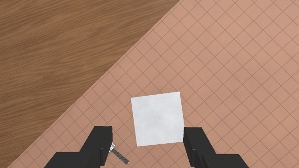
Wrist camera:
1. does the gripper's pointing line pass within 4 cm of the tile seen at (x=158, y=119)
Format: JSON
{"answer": true}
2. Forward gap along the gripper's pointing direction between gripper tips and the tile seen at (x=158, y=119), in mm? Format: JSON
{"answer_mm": 63}
